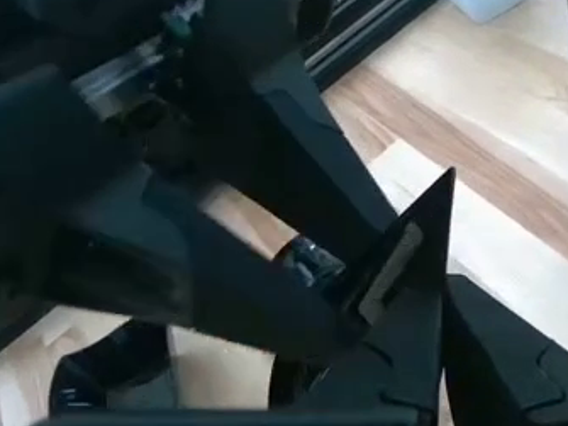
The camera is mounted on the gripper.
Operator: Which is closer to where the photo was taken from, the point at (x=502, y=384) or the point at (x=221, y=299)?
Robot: the point at (x=502, y=384)
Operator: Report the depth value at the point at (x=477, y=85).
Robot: 16.1 inches
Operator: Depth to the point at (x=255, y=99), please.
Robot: 4.8 inches
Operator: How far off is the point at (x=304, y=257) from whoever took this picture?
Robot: 13.7 inches
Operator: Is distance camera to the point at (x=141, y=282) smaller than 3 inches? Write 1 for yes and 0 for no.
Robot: 0
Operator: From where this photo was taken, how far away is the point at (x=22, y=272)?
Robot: 4.7 inches
